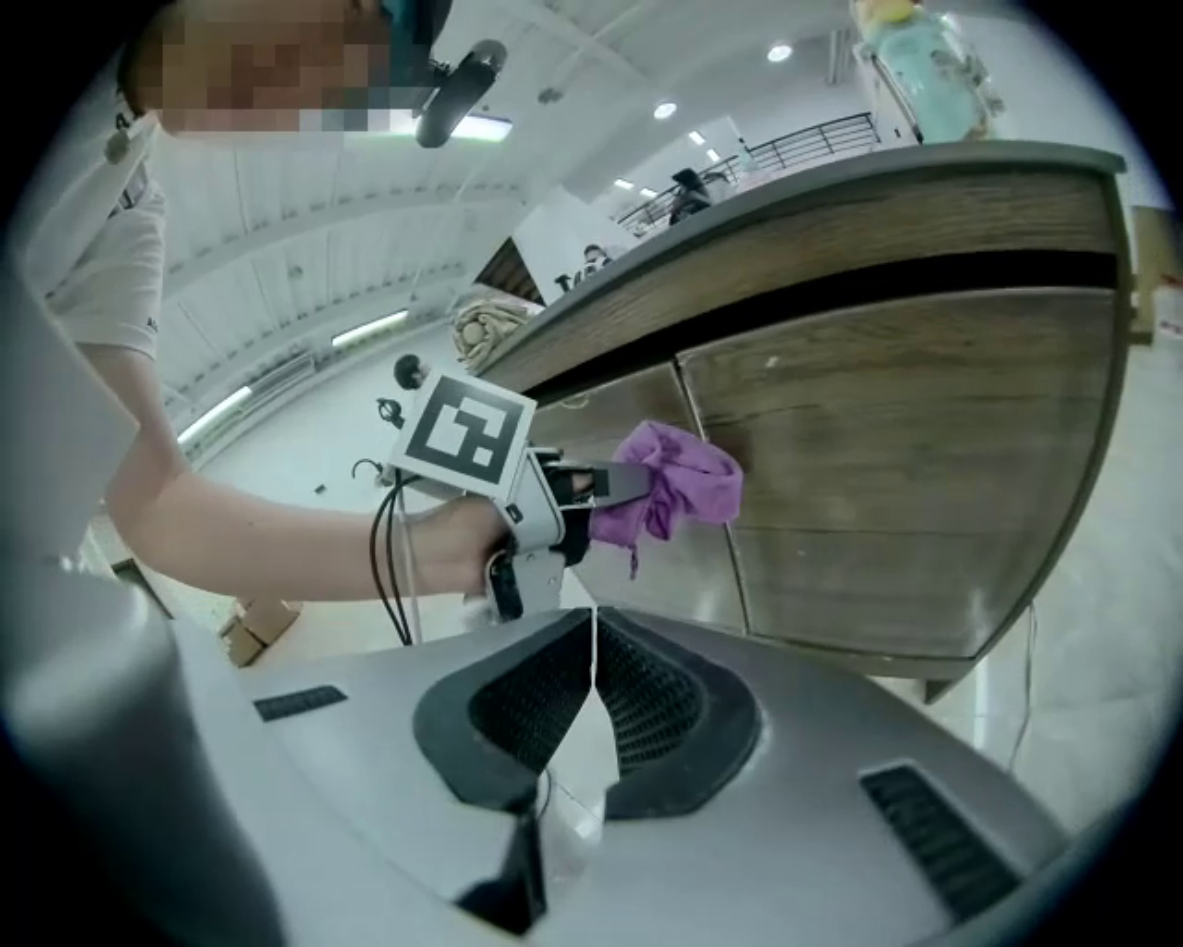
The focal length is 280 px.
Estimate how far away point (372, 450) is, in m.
3.971
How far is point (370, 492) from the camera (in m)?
3.975
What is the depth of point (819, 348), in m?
0.152
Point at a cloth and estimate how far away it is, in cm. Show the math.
Location: (677, 479)
Edge pixels: (621, 547), (709, 444)
Size in the image = √((709 − 621)² + (547 − 444)²) = 135 px
Real size ≈ 11.4 cm
Depth = focal length × real size ÷ size in the image = 280 × 11.4 ÷ 135 = 23.6 cm
